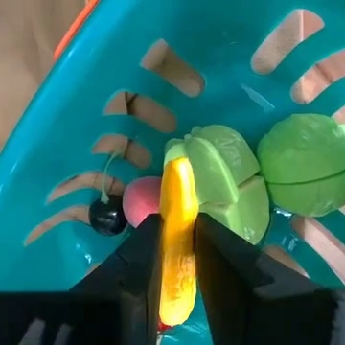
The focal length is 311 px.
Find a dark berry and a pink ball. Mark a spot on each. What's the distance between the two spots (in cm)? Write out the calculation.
Dark berry: at (109, 216), depth ≈ 18.1 cm
Pink ball: at (141, 199), depth ≈ 16.6 cm
Gap across the image ≈ 2.2 cm
Depth gap = 18.1 - 16.6 = 1.5 cm
Straight-line distance = sqrt(gap across the image^2 + depth gap^2) = sqrt(2.2^2 + 1.5^2) = 2.7 cm
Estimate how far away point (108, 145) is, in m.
0.175
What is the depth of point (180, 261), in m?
0.103
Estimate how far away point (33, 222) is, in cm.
14.8
